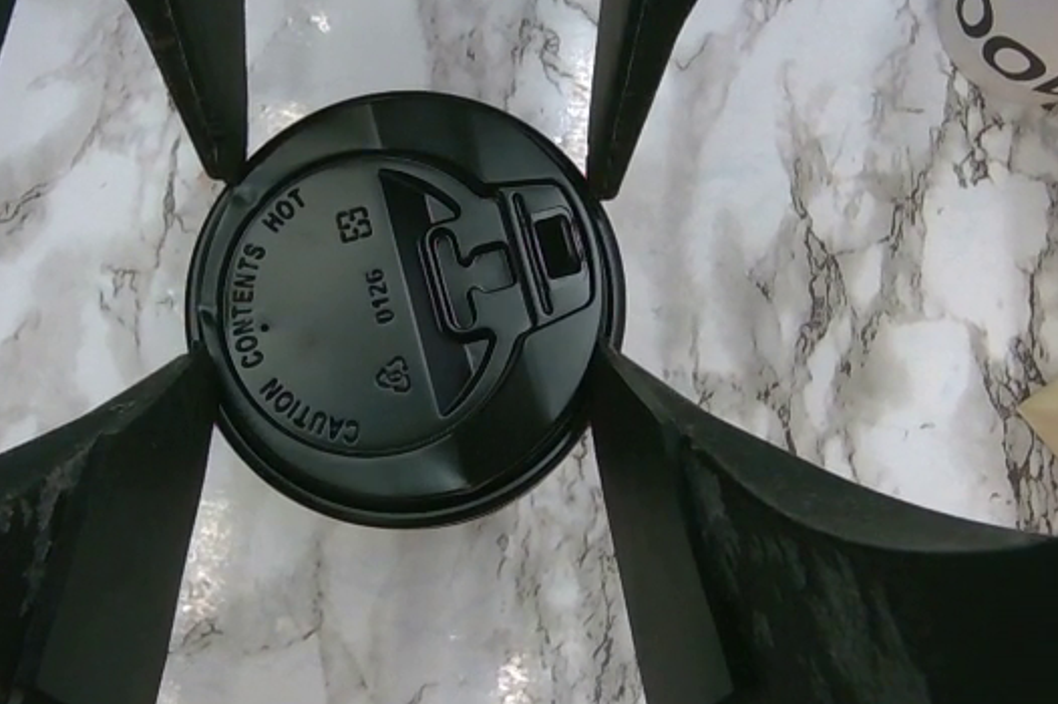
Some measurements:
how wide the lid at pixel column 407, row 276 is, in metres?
I'd say 0.080 metres.

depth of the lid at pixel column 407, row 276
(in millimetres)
I'd say 151 millimetres.

